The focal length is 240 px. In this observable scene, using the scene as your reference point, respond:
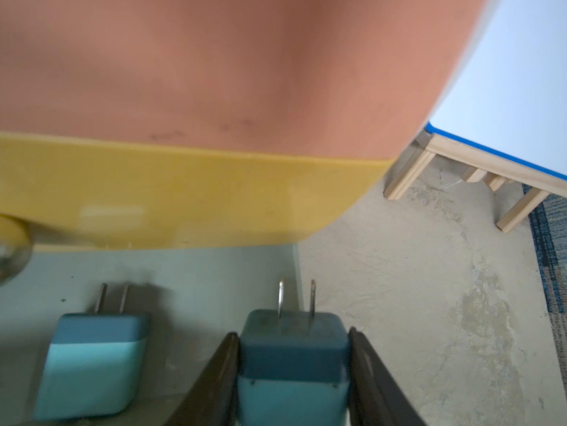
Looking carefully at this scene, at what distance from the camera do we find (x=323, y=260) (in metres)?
0.241

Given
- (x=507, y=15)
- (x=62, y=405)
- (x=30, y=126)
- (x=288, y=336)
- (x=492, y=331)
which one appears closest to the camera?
(x=30, y=126)

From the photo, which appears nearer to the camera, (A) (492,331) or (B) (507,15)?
(B) (507,15)

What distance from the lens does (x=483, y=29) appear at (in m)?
0.184

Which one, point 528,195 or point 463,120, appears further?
point 528,195

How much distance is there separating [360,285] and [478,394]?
16.3 centimetres

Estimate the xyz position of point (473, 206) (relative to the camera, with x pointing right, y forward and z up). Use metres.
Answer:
(0.268, 0.325, 0.009)

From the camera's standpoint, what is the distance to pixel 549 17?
0.638 ft

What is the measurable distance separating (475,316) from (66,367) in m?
0.364

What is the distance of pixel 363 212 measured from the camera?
0.271m

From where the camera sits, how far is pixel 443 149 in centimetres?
21.6

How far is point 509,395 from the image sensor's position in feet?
0.820

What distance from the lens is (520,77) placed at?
0.222 meters

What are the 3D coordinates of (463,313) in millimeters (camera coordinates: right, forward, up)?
(207, 266, -106)

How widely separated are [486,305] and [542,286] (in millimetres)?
137

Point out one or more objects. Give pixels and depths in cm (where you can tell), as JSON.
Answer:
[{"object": "blue plug", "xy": [294, 354], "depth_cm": 7.7}, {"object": "grey bottom tray", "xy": [197, 273]}]

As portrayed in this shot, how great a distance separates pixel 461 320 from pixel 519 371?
0.292 ft

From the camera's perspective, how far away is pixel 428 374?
23.3 centimetres
